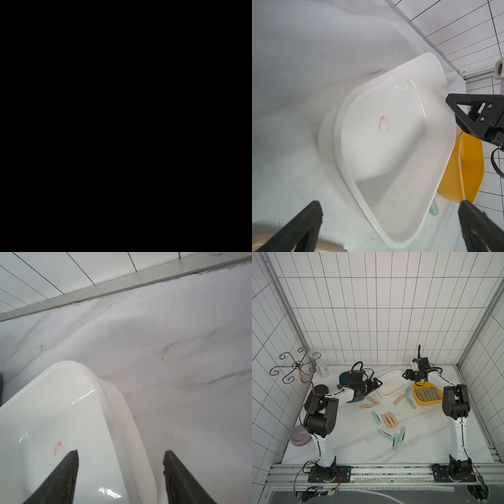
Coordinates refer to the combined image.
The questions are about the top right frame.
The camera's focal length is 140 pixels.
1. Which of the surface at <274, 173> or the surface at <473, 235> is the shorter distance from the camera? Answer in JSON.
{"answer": "surface at <473, 235>"}
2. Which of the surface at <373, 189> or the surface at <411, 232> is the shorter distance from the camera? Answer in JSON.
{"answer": "surface at <411, 232>"}
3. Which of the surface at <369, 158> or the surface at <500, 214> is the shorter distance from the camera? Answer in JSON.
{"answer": "surface at <369, 158>"}
